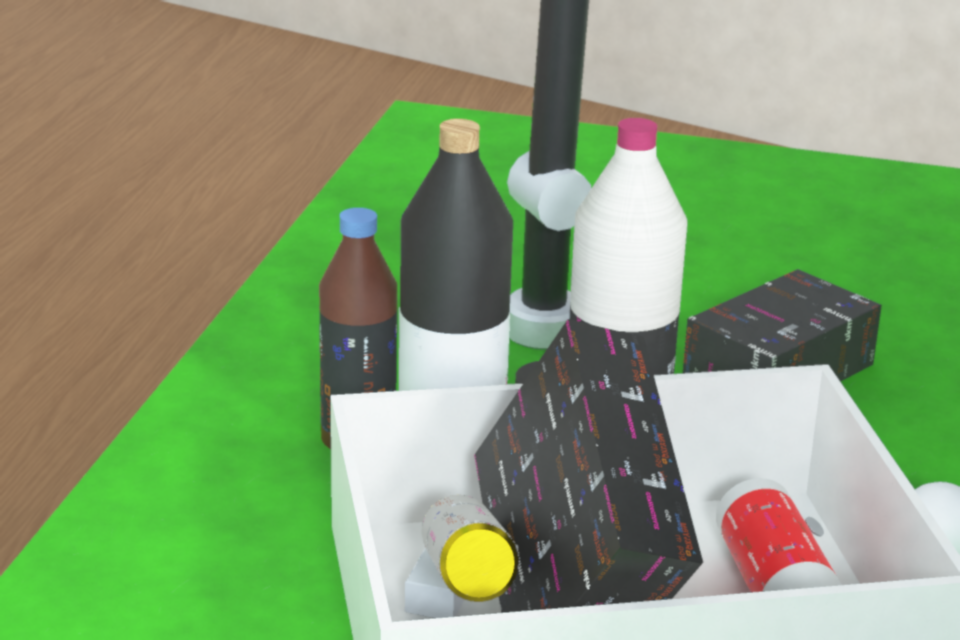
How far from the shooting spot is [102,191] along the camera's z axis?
12.733ft

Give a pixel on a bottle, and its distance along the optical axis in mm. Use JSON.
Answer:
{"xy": [455, 272], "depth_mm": 1462}

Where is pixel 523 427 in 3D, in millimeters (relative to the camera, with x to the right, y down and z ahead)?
(32, 78, 1386)

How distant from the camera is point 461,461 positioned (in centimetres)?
150.6

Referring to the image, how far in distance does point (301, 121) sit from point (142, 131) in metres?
0.350

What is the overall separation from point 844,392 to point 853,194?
68.9cm

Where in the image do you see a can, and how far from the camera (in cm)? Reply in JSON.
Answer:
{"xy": [469, 548], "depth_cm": 125.9}

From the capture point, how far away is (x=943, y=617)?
50.46 inches

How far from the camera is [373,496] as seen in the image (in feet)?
4.944

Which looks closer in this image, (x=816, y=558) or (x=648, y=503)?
(x=648, y=503)

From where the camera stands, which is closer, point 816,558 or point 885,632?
point 885,632

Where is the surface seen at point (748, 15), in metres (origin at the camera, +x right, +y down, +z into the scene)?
(0.580, -0.658, 4.127)

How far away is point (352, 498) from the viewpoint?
1.342 m

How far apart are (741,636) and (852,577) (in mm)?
245

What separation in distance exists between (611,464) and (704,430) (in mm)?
278

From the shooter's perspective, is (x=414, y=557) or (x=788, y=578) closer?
(x=788, y=578)

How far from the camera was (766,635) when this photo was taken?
126.2 cm

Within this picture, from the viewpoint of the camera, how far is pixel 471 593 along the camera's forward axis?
126.1 centimetres

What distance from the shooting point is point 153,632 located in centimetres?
139.3
